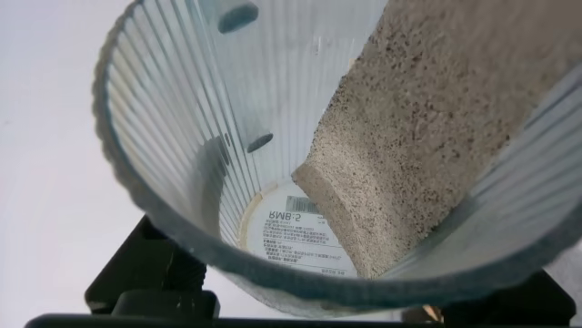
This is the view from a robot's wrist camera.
Question: What's the camera's distance to the spot at pixel <70, 43>? Measure in metres.
Answer: 0.339

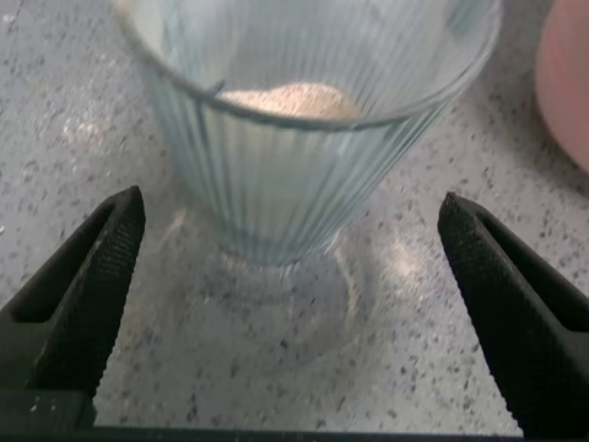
Question: What's the camera's distance to the cup at <293, 173>? Measure in metres.
Answer: 0.091

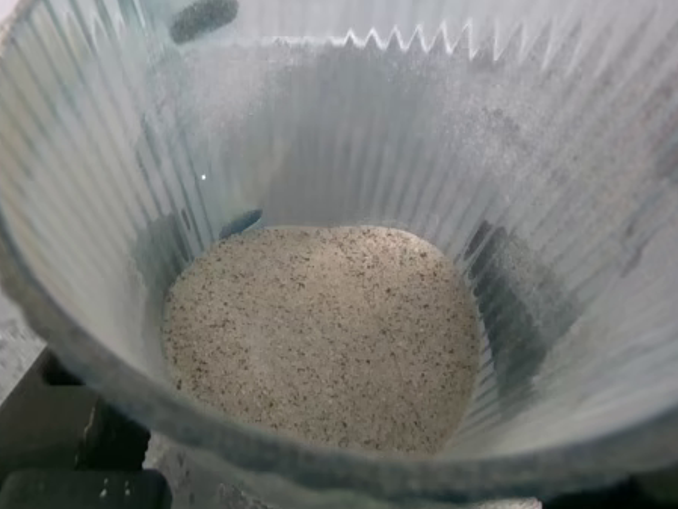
Question: What's the camera's distance to the spot at pixel <390, 227>? Measure in metres.
Answer: 0.174

